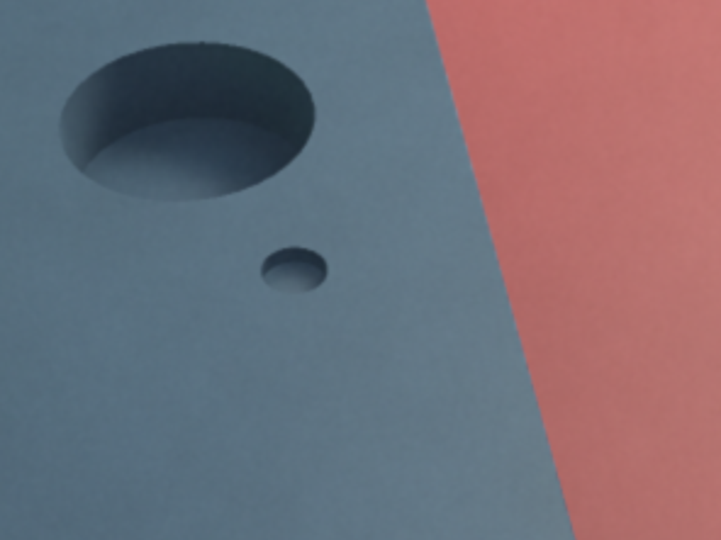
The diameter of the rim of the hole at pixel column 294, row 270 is 0.5 inches.
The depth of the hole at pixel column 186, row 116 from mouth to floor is 0.8 inches.
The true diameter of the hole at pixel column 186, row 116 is 2.1 inches.
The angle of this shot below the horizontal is 44°.
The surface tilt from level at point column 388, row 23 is 0°.
